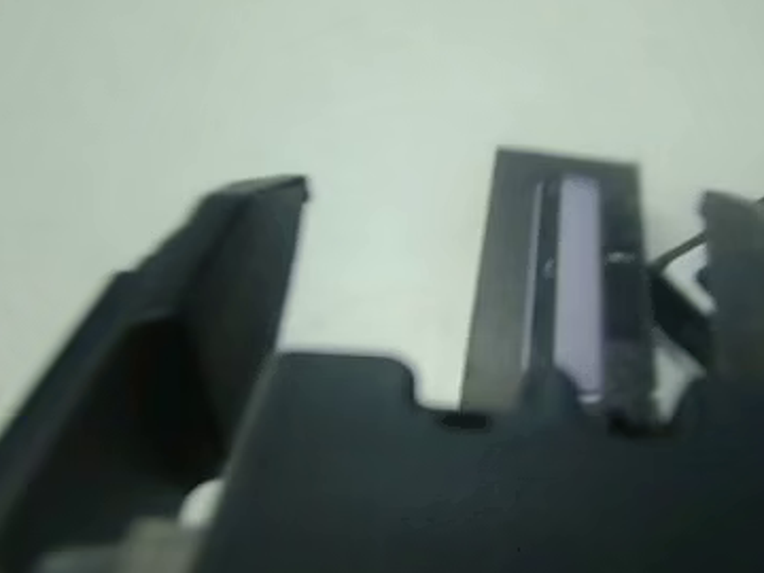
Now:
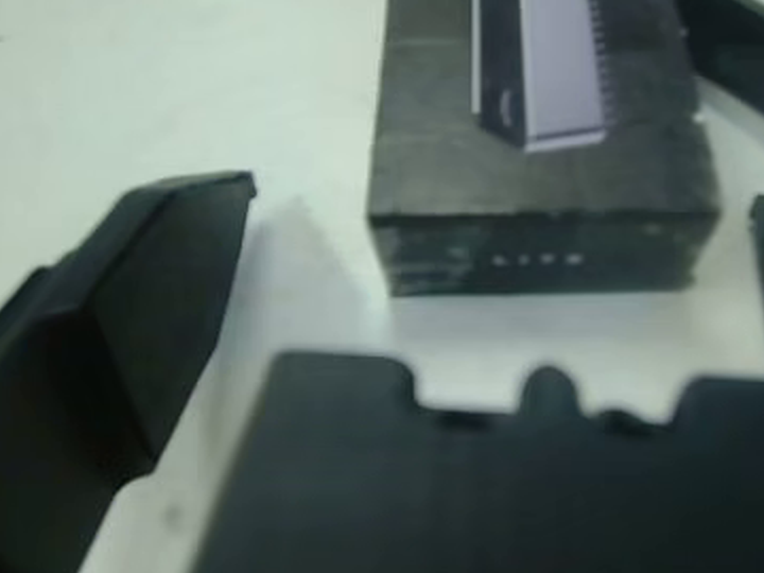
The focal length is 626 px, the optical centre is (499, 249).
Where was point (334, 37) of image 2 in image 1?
[427, 275]
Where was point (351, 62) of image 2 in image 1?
[437, 296]
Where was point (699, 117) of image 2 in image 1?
[656, 394]
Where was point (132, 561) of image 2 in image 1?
out of view
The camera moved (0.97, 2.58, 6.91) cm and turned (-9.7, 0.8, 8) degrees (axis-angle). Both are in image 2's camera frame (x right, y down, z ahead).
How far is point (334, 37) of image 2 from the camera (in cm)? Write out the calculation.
In image 1: (427, 275)
Lens distortion: small
Corrected for the turn = (427, 275) rotated by (9.7, -0.8, -8) degrees = (415, 179)
Shift in y = 179 - 37 = 142 px
Pixels from centre = 179 - 249 = -70 px
Depth = (focal length · move down - pixels from centre · move ahead) / shift = (626 · 2.58 - (-70) · 6.91) / 142 = (1615.08 - (-483.7)) / 142 = 2098.78 / 142 = 14.8 cm
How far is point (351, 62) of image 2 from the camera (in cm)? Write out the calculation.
In image 1: (437, 296)
Lens distortion: small
Corrected for the turn = (437, 296) rotated by (9.7, -0.8, -8) degrees = (428, 199)
Shift in y = 199 - 62 = 137 px
Pixels from centre = 199 - 249 = -50 px
Depth = (focal length · move down - pixels from centre · move ahead) / shift = (626 · 2.58 - (-50) · 6.91) / 137 = (1615.08 - (-345.5)) / 137 = 1960.58 / 137 = 14.3 cm
